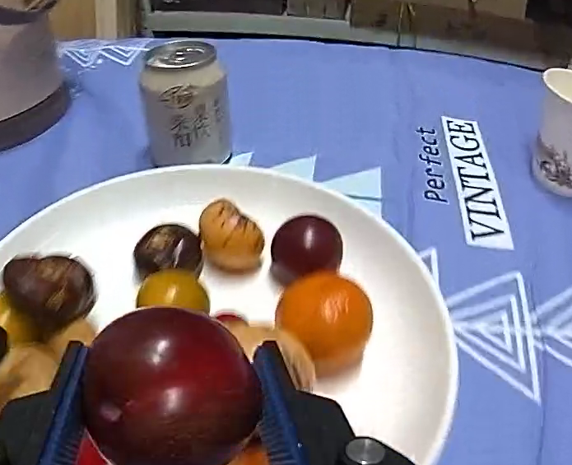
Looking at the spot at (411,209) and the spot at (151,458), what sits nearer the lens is the spot at (151,458).
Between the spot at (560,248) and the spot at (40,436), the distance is 354mm.
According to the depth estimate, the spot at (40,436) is 75mm from the camera.
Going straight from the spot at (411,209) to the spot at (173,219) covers 167mm.
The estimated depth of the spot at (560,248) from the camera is 331mm.
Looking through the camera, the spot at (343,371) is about 250mm away.
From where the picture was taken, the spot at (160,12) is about 1323mm away.
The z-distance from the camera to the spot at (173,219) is 319mm.
